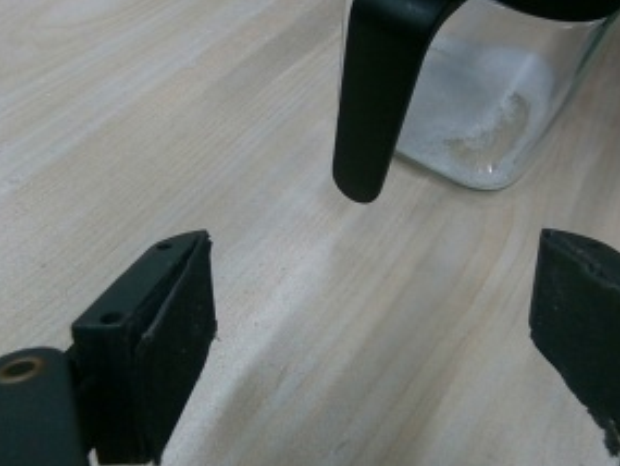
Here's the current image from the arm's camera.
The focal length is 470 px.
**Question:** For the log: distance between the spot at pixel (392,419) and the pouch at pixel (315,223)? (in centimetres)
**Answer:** Pouch not visible

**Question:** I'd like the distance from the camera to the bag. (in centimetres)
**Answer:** No bag in this image

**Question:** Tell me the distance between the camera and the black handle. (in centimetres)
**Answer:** 10.5 centimeters

